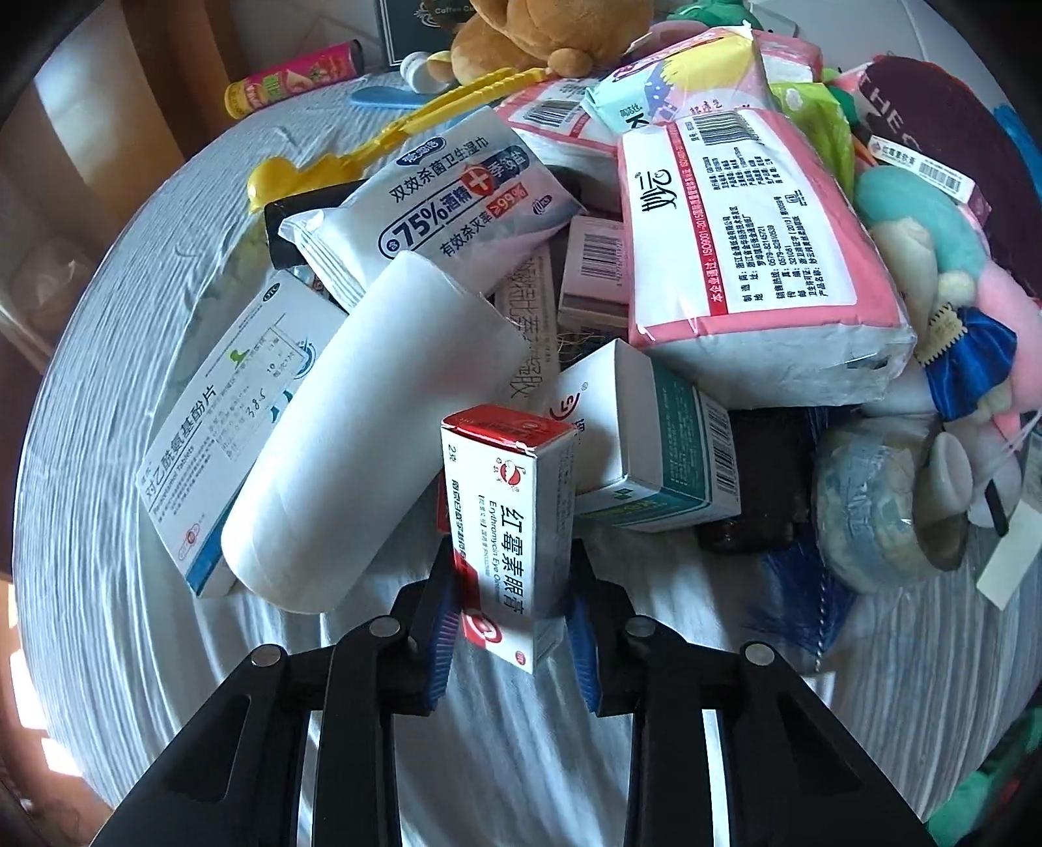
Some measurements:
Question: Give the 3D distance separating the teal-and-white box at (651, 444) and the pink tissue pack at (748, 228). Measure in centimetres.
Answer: About 6.5 centimetres.

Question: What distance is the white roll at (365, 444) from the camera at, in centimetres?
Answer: About 8.9 centimetres.

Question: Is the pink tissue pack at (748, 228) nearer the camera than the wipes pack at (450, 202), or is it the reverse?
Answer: The pink tissue pack.

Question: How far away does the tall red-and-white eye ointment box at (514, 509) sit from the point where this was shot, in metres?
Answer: About 0.083 metres.

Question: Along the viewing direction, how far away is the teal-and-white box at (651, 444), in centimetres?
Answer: About 8.7 centimetres.

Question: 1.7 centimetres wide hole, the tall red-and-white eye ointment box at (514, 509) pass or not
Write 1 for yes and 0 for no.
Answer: 0

